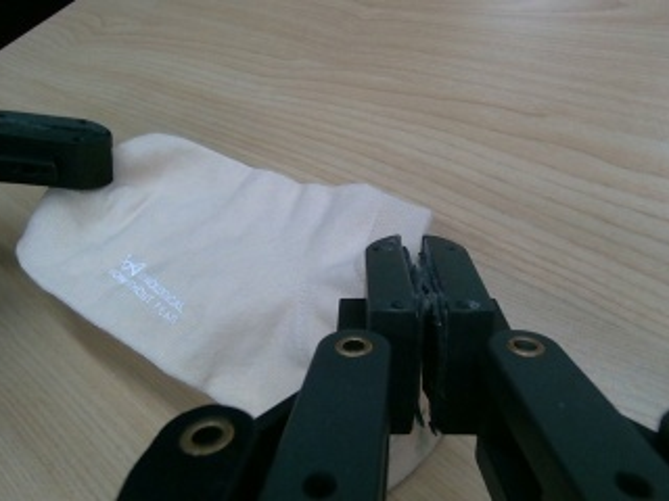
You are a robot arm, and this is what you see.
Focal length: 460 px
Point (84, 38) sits 0.397 m from the camera.
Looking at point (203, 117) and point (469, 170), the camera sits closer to point (469, 170).
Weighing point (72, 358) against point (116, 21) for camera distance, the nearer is point (72, 358).
